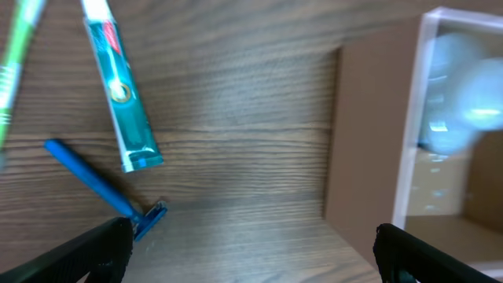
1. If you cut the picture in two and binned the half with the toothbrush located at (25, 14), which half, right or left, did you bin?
left
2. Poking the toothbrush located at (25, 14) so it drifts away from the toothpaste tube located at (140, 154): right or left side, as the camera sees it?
right
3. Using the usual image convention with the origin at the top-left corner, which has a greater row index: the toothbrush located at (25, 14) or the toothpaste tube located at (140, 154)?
the toothpaste tube
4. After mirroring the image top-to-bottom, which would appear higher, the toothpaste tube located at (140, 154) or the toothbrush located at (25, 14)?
the toothpaste tube
